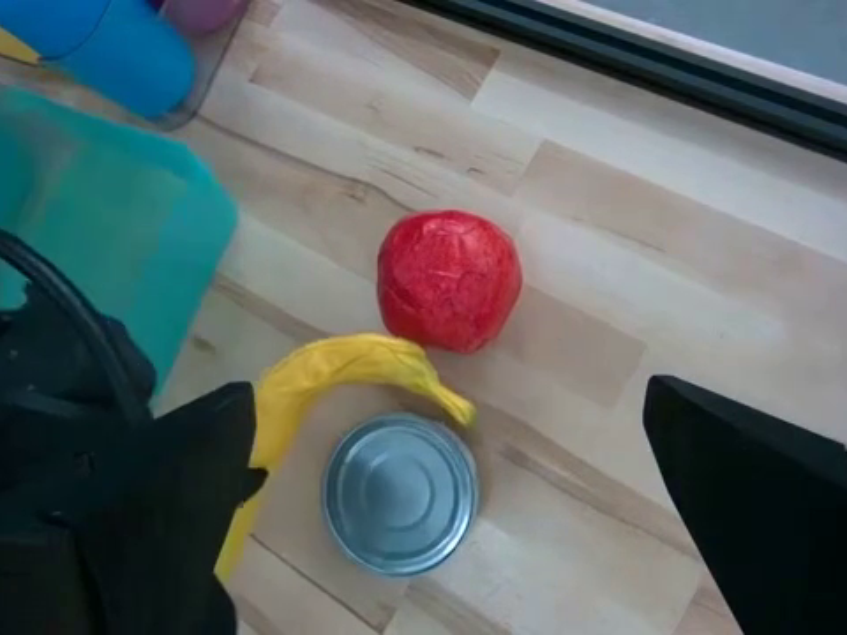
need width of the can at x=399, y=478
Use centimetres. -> 8.4 centimetres
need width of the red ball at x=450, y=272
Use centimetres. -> 7.3 centimetres
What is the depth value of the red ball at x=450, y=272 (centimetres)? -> 27.9 centimetres
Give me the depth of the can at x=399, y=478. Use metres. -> 0.312 metres
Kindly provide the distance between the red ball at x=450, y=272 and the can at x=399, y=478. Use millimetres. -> 117 millimetres
